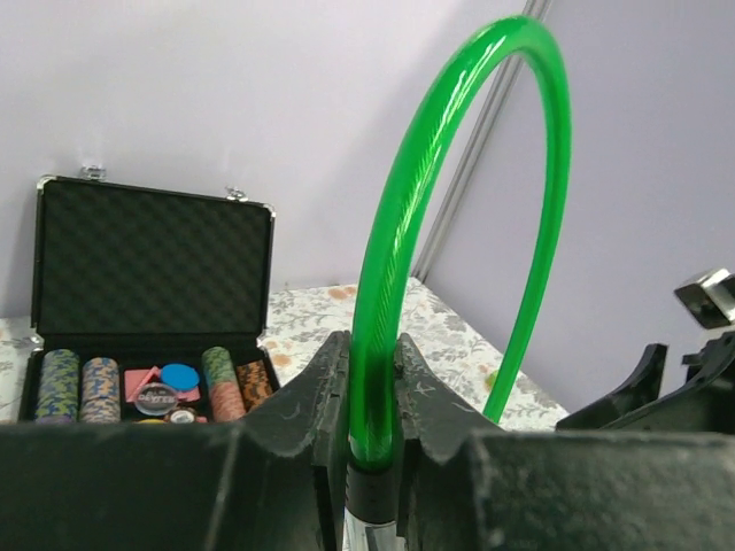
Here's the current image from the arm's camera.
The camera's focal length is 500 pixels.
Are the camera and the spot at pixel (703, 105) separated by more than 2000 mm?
nope

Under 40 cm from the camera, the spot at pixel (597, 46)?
nope

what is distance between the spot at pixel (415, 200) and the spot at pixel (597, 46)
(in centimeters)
Close to 92.8 cm.

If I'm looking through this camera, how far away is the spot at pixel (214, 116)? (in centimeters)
About 71.0 cm from the camera.

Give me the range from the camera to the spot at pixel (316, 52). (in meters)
0.744 m.

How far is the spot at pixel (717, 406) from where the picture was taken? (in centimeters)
It's about 30.5 cm away.

